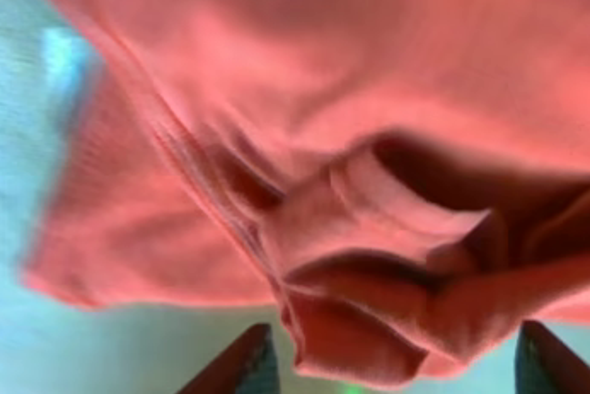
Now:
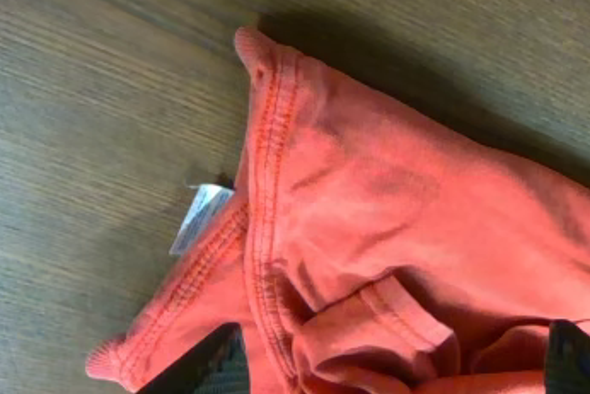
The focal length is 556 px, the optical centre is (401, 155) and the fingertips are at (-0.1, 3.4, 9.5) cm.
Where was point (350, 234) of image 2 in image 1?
[276, 94]
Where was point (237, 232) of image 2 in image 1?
[118, 102]
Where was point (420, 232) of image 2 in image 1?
[395, 79]
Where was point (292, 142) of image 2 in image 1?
out of view
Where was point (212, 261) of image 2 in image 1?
[105, 144]
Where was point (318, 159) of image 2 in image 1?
out of view
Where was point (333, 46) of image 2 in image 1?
out of view
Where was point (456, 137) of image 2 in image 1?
out of view
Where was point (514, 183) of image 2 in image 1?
out of view
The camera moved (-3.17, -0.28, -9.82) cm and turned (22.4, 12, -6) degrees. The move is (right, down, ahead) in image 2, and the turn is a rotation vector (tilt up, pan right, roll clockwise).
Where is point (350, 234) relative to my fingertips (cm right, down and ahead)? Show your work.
In image 1: (276, 94)
Lens distortion: small
With the camera's turn undone = (276, 94) rotated by (-22.4, -12, 6) degrees = (134, 299)
Disparity in x = 134 - 350 = -216 px
Pixels from centre = 134 - 401 = -267 px
Depth = (focal length * move right - pixels from centre * move ahead) / disparity = (556 * (-3.17) - (-267) * (-9.82)) / (-216) = (-1762.52 - 2621.94) / (-216) = -4384.46 / (-216) = 20.3 cm
Right of the camera = (x - centre x) * depth / focal length = (350 - 401) * 20.3 / 556 = -1.9 cm
Down from the camera = (y - centre y) * depth / focal length = (234 - 155) * 20.3 / 556 = 2.9 cm
Offset = (right, down, depth) - fingertips = (-1.9, 2.9, 20.3) - (-0.1, 3.4, 9.5) = (-1.8, -0.5, 10.8) cm
Would closing now pinch that exact spot? no
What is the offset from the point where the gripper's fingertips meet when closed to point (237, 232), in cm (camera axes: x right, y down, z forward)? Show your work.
In image 1: (118, 102)
Lens distortion: small
With the camera's turn undone = (118, 102) rotated by (-22.4, -12, 6) degrees = (-66, 291)
Disparity in x = -66 - 237 = -303 px
Pixels from centre = -66 - 401 = -467 px
Depth = (focal length * move right - pixels from centre * move ahead) / disparity = (556 * (-3.17) - (-467) * (-9.82)) / (-303) = (-1762.52 - 4585.94) / (-303) = -6348.46 / (-303) = 21.0 cm
Right of the camera = (x - centre x) * depth / focal length = (237 - 401) * 21.0 / 556 = -6.2 cm
Down from the camera = (y - centre y) * depth / focal length = (232 - 155) * 21.0 / 556 = 2.9 cm
Offset = (right, down, depth) - fingertips = (-6.2, 2.9, 21.0) - (-0.1, 3.4, 9.5) = (-6.1, -0.5, 11.5) cm
Would closing now pinch that exact spot? no
